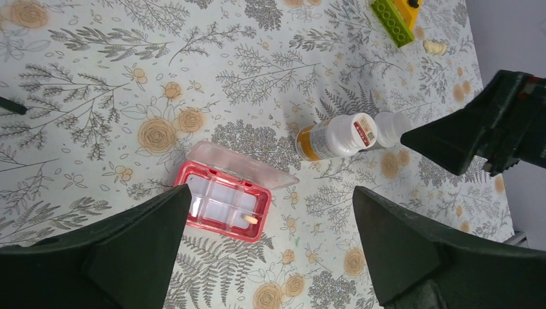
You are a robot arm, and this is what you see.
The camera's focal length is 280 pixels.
Input: Ignore everything else; how wide is the bottle at (334, 138)?
Output: 0.04 m wide.
